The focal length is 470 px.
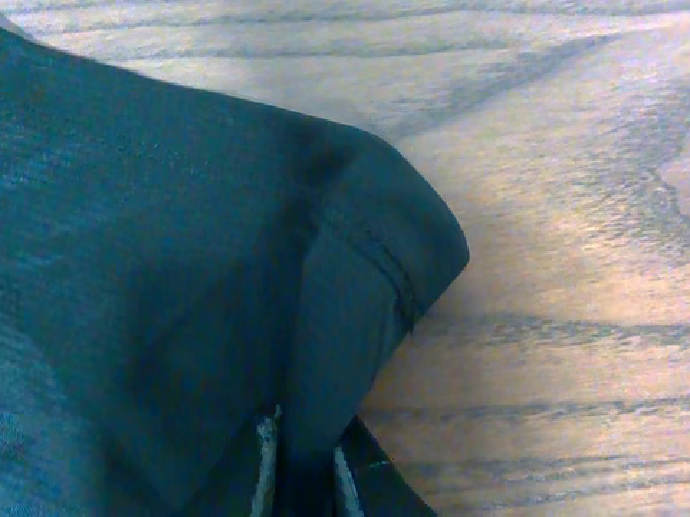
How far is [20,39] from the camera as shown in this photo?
0.359 feet

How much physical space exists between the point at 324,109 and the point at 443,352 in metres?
0.063

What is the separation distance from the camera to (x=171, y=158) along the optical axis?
106 mm

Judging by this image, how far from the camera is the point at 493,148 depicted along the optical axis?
11.4 cm

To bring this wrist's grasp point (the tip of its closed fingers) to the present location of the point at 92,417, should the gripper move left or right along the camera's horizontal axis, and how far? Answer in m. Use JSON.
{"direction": "left", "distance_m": 0.044}

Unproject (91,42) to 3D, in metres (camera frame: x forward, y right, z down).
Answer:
(0.114, -0.065, -0.056)

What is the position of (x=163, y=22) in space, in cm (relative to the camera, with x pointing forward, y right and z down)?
(11.6, -4.7, -6.1)

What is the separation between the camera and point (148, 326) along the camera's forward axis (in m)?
0.098

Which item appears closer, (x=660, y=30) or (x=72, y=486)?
(x=72, y=486)

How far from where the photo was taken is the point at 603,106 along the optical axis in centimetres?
11.9

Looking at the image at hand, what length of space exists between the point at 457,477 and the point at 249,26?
0.383ft

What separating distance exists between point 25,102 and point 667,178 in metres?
0.154

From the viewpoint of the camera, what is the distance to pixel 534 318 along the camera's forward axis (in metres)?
0.106

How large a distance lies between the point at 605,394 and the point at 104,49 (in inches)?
5.64

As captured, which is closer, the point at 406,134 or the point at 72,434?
the point at 72,434

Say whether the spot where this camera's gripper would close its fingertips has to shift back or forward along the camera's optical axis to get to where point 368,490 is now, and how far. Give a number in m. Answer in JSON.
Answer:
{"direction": "back", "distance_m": 0.033}

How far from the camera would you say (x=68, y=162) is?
103 mm

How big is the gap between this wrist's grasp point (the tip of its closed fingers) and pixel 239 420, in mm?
13

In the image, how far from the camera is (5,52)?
0.354 feet

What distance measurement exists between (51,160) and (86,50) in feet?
0.105

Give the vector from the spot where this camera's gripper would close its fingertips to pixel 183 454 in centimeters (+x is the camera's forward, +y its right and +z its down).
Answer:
(-0.1, -2.4, 0.7)

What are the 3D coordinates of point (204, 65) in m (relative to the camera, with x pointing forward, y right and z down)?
(0.114, -0.035, -0.049)

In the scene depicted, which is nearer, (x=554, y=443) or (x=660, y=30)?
(x=554, y=443)

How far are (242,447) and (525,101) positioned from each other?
0.102 meters

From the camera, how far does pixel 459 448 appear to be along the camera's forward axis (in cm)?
9.9
